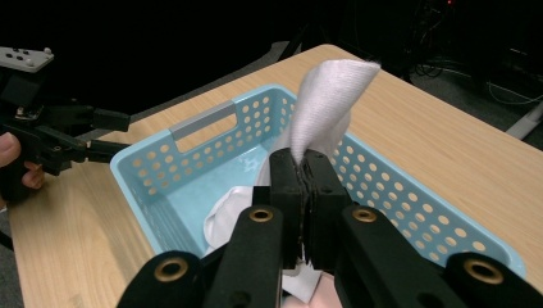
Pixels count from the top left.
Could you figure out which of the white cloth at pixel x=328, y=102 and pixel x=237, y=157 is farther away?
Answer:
pixel x=237, y=157
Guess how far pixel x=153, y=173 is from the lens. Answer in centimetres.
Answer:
29.9
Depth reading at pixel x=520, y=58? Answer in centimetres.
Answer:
152.2
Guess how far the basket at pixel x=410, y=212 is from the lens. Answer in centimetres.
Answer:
26.3
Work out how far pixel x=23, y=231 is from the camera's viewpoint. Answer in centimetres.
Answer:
30.2
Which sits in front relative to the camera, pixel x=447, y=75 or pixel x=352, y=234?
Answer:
pixel x=352, y=234
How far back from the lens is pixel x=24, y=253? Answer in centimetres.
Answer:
28.7
